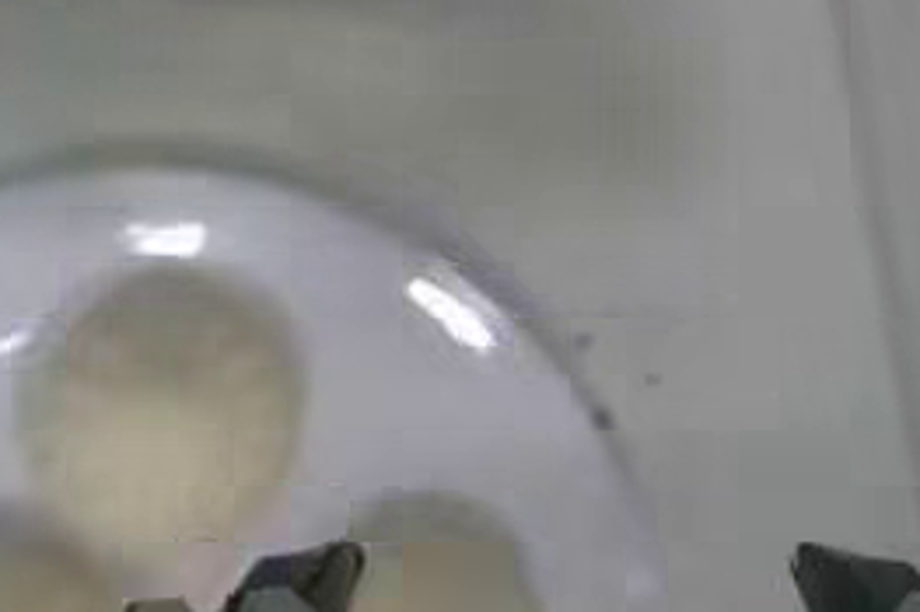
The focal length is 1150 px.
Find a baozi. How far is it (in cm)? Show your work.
Position in the image: (159, 400)
Opposite edges: (57, 519), (275, 301)
Span in the image = √((275 - 57)² + (519 - 301)²) = 308 px
Actual span ≈ 9.2 cm
Depth = focal length × actual span / span in the image = 1150 × 9.2 / 308 = 34.4 cm
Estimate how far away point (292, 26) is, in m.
0.394
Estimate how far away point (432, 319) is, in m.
0.386
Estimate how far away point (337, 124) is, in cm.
39.0
